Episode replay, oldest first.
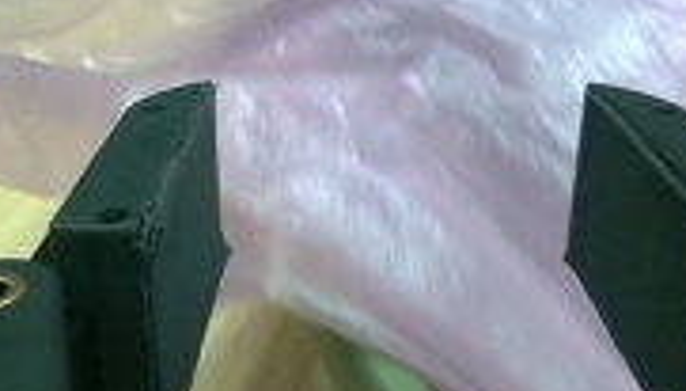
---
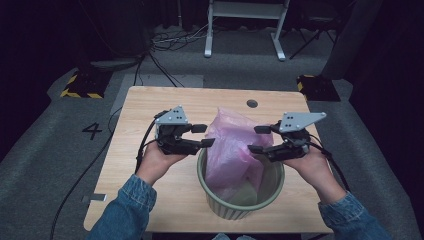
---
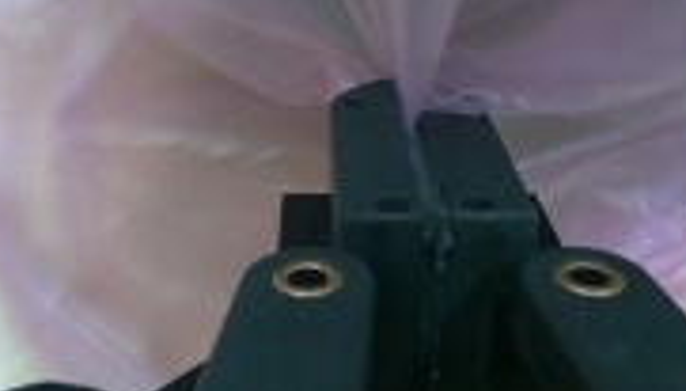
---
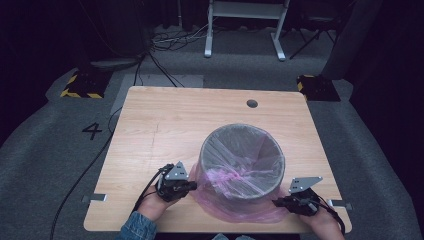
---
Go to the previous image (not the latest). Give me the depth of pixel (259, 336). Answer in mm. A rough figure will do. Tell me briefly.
About 69 mm from the camera.
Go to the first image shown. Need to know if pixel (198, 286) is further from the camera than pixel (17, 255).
No
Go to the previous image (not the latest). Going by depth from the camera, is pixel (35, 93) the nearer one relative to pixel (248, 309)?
No
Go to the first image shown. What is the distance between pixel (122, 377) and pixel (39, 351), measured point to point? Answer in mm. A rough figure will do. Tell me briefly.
About 16 mm, straight-line.
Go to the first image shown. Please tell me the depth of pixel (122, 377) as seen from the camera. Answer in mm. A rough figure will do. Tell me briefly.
The camera is 78 mm from pixel (122, 377).
